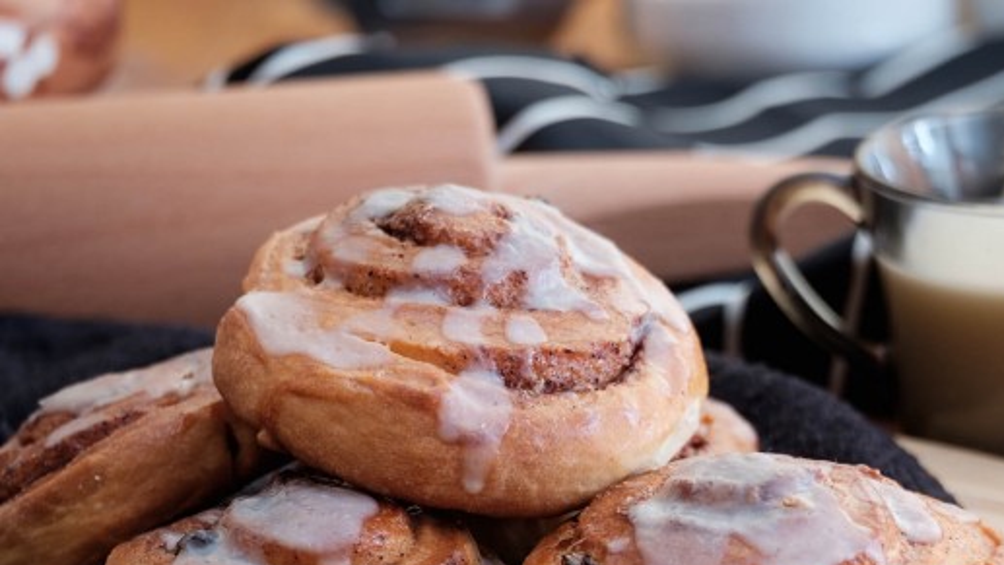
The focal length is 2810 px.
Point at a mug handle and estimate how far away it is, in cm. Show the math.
Pixel: (793, 276)
Endpoints: (787, 179), (830, 350)
Size in the image = √((830 − 787)² + (350 − 179)²) = 176 px
Actual size ≈ 4.2 cm
Distance = focal length × actual size / size in the image = 2810 × 4.2 / 176 = 67.1 cm
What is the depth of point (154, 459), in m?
0.53
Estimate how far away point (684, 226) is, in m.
0.71
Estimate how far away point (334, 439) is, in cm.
50.5
